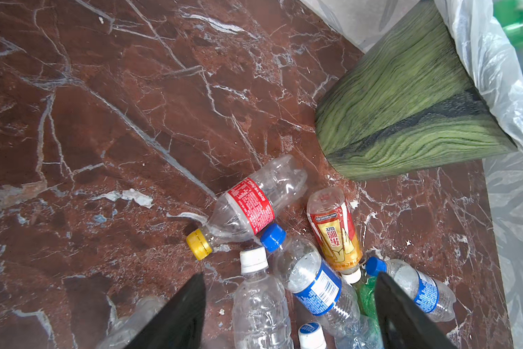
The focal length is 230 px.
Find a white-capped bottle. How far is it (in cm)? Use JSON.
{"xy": [261, 322], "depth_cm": 23.8}
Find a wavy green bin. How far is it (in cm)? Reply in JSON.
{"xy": [403, 114], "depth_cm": 29.6}
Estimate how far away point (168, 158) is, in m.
0.291
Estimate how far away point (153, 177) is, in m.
0.276
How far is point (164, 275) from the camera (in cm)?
25.5
